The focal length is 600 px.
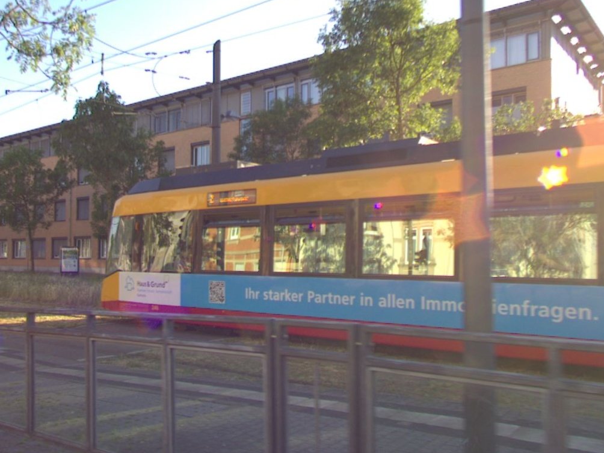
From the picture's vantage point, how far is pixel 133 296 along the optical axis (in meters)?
13.0

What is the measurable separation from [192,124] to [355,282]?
37877 millimetres

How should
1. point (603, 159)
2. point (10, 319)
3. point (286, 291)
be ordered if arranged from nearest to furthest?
point (603, 159)
point (286, 291)
point (10, 319)

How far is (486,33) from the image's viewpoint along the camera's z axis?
94.1 inches

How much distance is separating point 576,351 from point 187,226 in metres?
8.38

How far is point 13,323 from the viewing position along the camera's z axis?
42.6 feet

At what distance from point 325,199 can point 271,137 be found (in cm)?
2341

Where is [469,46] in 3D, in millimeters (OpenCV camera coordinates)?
(638, -679, 2434)

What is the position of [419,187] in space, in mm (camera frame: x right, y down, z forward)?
(1721, -558, 9247)

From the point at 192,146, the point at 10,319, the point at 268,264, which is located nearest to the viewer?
the point at 268,264

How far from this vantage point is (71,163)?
21464mm

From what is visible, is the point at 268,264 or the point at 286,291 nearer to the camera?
the point at 286,291

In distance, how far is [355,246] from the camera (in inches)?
500

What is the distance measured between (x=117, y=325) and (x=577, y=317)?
913cm

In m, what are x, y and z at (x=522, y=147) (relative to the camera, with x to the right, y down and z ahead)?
(2.96, -1.04, 8.59)

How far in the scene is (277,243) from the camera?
35.2ft

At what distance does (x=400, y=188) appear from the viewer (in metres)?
9.39

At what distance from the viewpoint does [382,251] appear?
9543 mm

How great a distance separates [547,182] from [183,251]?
699 cm

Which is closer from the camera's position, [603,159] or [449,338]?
[603,159]

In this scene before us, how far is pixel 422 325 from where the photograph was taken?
29.8ft

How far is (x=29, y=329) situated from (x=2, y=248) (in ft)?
185

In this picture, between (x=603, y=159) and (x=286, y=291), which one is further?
(x=286, y=291)
